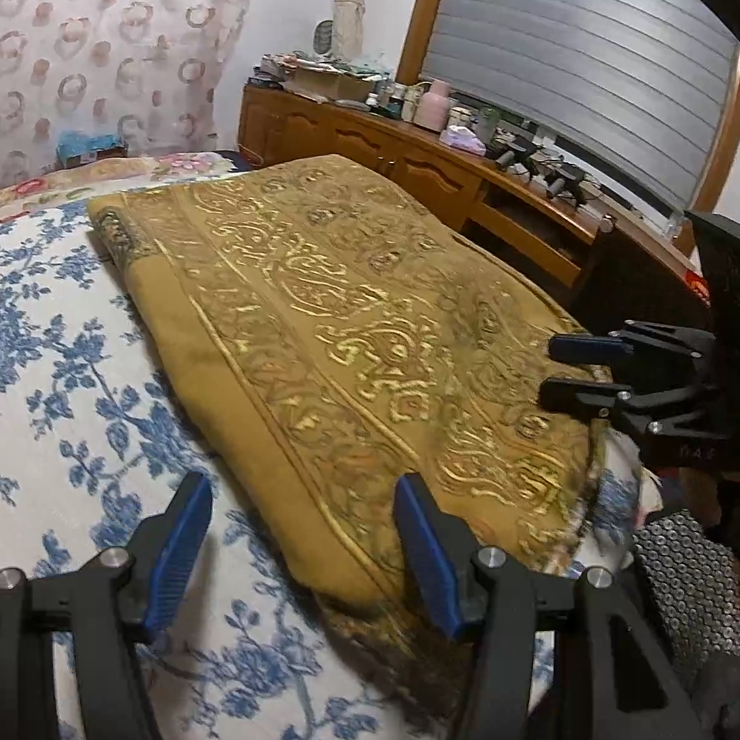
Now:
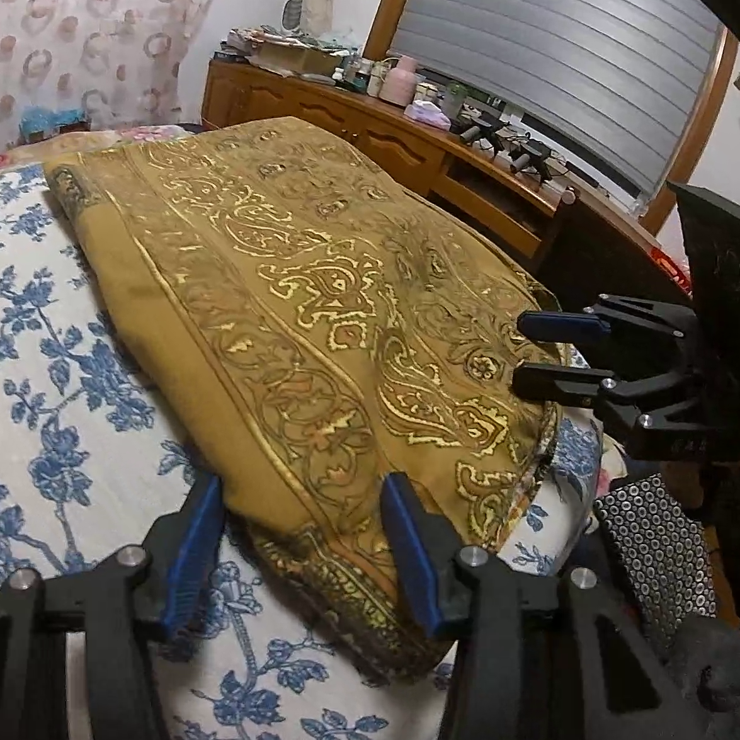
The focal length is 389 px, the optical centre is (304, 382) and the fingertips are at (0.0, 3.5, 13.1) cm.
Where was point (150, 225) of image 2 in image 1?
[203, 280]
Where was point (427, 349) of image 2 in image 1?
[480, 412]
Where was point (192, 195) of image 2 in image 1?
[242, 243]
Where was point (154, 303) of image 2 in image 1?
[215, 371]
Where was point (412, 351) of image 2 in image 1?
[467, 414]
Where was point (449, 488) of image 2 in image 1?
[510, 542]
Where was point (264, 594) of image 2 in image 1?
[326, 657]
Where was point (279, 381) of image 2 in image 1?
[345, 457]
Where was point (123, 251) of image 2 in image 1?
[178, 311]
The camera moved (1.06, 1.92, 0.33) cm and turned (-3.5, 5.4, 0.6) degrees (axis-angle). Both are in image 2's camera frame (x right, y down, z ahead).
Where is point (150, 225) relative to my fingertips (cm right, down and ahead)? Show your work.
Same point in image 1: (203, 280)
Lens distortion: too large to triangulate
Depth by eye ≈ 19.1 cm
Right of the camera ≈ -8.5 cm
Down from the camera ≈ -8.7 cm
Offset = (right, down, depth) - fingertips = (-8.5, -8.7, 19.1) - (0.0, 3.5, 13.1) = (-8.5, -12.2, 6.0) cm
Between the fingers? no
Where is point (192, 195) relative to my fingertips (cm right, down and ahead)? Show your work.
Same point in image 1: (242, 243)
Lens distortion: too large to triangulate
Depth by eye ≈ 23.3 cm
Right of the camera ≈ -7.5 cm
Down from the camera ≈ -12.6 cm
Offset = (right, down, depth) - fingertips = (-7.5, -12.6, 23.3) - (0.0, 3.5, 13.1) = (-7.5, -16.1, 10.2) cm
Between the fingers? no
